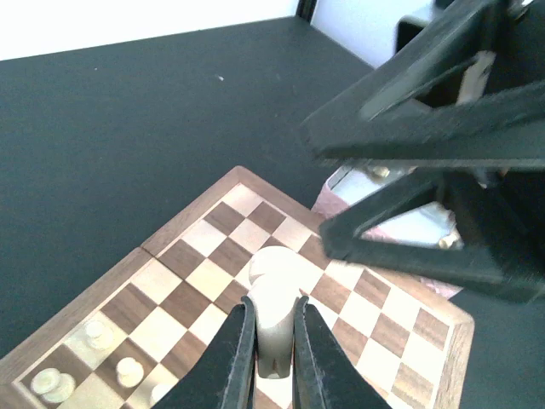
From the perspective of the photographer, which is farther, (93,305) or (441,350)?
(441,350)

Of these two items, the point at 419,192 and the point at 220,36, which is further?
the point at 220,36

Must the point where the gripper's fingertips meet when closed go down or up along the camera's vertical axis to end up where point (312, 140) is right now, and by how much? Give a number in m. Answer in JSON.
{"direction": "up", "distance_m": 0.051}

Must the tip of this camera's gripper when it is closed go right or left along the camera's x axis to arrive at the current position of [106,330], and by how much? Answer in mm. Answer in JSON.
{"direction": "left", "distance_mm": 121}

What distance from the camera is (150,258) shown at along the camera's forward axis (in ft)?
0.928

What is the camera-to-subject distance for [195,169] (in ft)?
1.279

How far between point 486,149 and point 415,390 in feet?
0.833

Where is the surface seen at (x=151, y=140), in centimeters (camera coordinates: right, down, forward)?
(-14.9, -8.1, 40.4)

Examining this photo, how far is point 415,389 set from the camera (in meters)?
0.262

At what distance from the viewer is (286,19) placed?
2.345ft

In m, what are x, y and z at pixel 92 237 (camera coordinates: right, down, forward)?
(-0.170, 0.029, 0.310)

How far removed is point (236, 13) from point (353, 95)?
26.79 inches

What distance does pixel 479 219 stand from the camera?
0.128 metres

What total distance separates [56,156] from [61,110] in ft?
0.263

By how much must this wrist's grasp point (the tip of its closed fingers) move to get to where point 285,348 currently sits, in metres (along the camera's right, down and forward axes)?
(0.002, 0.004, -0.009)

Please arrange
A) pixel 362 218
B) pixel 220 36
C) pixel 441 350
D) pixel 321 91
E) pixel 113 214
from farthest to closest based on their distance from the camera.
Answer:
1. pixel 220 36
2. pixel 321 91
3. pixel 113 214
4. pixel 441 350
5. pixel 362 218

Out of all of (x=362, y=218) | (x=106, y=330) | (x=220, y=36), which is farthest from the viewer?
(x=220, y=36)

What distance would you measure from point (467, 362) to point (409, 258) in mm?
235

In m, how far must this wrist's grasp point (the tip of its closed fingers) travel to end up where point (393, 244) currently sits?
0.058

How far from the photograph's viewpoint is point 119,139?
39.4 centimetres

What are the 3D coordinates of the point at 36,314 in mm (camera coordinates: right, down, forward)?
(-187, 85, 260)

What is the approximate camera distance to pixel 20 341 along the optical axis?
247 millimetres

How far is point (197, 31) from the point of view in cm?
59.7

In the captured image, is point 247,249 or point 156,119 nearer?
point 247,249

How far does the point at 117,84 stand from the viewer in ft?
1.496

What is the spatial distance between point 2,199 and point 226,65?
0.371 meters

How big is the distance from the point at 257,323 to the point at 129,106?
42.6 cm
